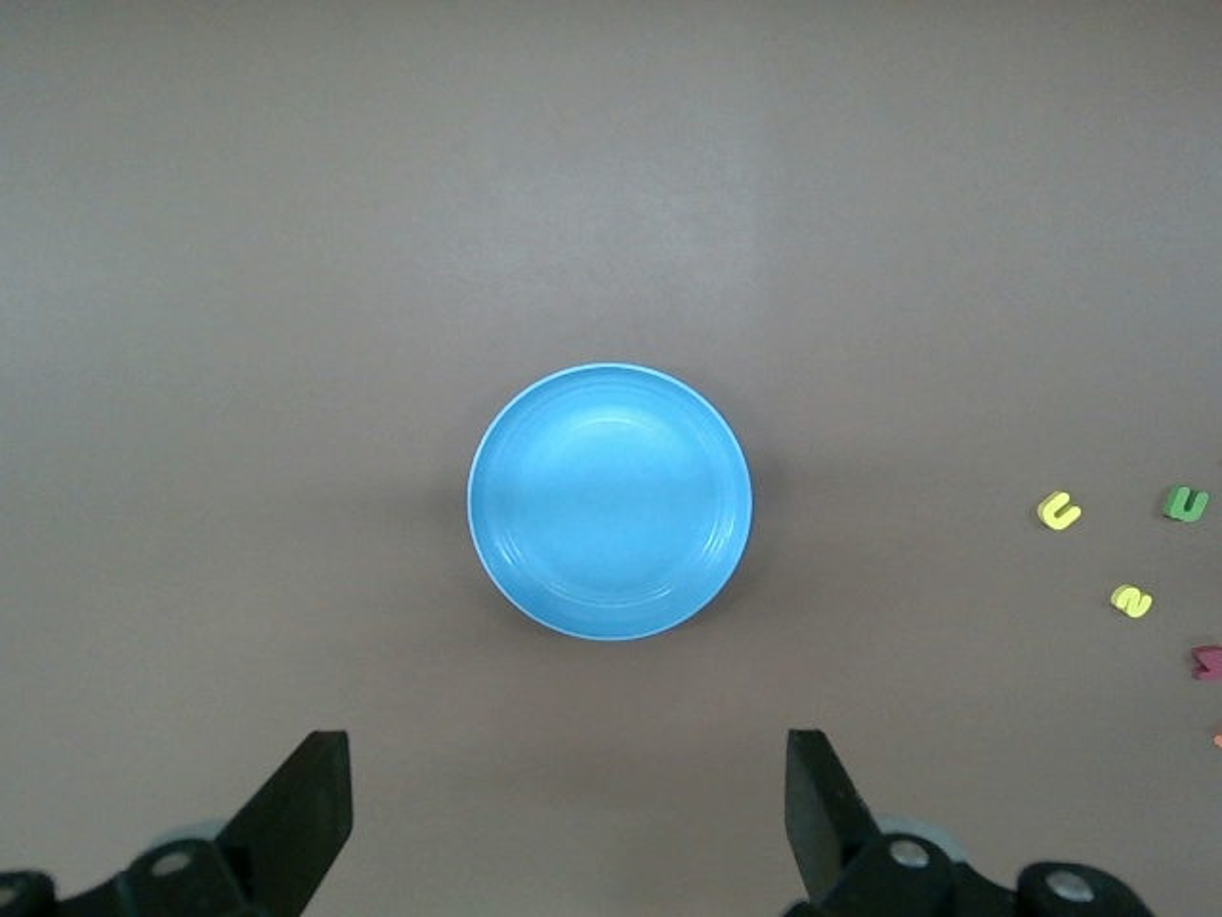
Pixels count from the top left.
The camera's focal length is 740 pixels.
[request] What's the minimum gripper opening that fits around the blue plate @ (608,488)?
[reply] Something like 0.197 meters.
